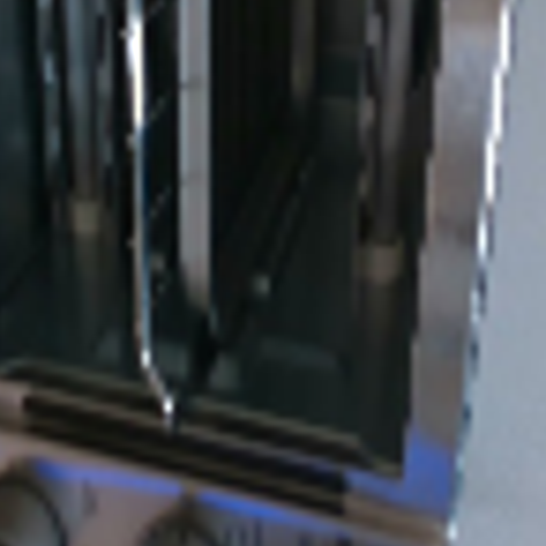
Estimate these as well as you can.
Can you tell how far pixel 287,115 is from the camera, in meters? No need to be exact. The camera is 0.50 m from pixel 287,115.
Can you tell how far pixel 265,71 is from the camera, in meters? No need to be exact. The camera is 0.44 m from pixel 265,71.
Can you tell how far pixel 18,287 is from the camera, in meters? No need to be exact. The camera is 0.38 m from pixel 18,287.
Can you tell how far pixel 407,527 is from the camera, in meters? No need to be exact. The camera is 0.31 m from pixel 407,527.
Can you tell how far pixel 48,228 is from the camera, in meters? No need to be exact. The camera is 0.42 m from pixel 48,228.
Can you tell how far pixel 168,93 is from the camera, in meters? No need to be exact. The camera is 0.32 m from pixel 168,93.
